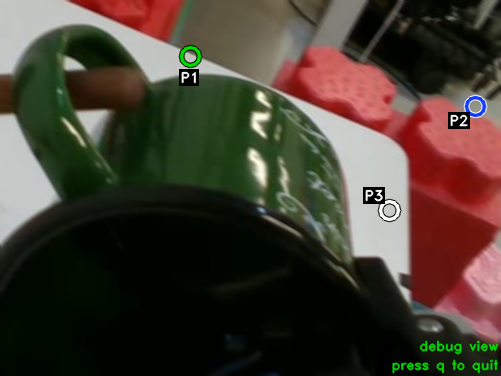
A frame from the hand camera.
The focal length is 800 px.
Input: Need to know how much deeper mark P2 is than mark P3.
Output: 153.8 centimeters
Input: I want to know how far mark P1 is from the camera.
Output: 76.5 centimeters
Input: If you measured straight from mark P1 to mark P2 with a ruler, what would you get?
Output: 162.5 centimeters
